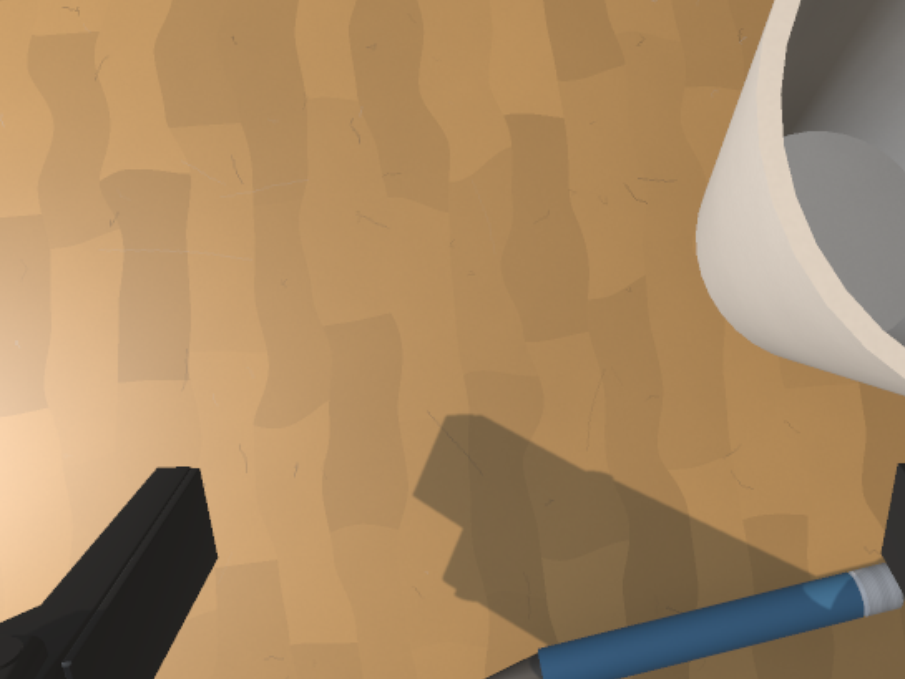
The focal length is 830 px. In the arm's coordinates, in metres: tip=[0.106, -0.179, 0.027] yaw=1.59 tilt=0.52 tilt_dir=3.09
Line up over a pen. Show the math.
Pen: pixel (699, 633)
Where the gripper would land: (538, 479)
Offset right in the picture ≈ 0.031 m
Offset up in the picture ≈ -0.030 m
Picture right, in the arm's axes = (cos(yaw), sin(yaw)) = (cos(1.59), sin(1.59)) = (-0.019, 1.000)
Picture up, in the arm's axes = (-sin(yaw), cos(yaw)) = (-1.000, -0.019)
Move = offset right * picture right + offset up * picture up = 0.031 * (-0.019, 1.000) + (-0.030) * (-1.000, -0.019) = (0.029, 0.032) m
Goal = tip + move = (0.106, -0.179) + (0.029, 0.032) = (0.135, -0.147) m
Distance to move = sqrt(0.029^2 + 0.032^2) = 0.043 m
Lined up to begin with (within 0.02 m)? 0.043 >= 0.02, so no
